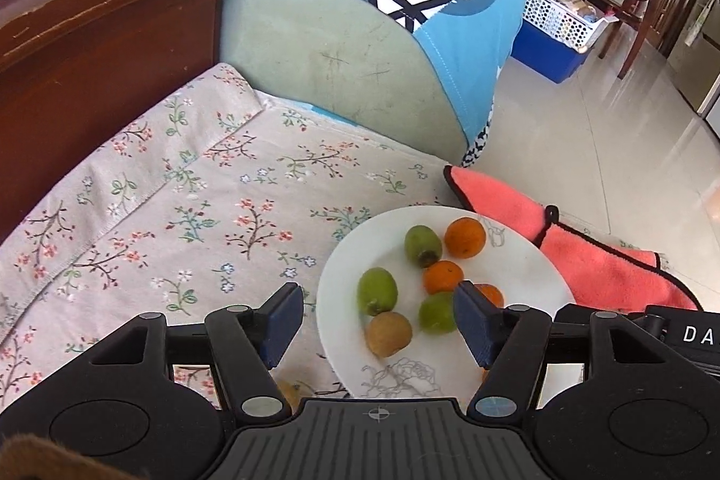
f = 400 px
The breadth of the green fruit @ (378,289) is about 3 centimeters.
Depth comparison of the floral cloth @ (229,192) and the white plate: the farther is the floral cloth.
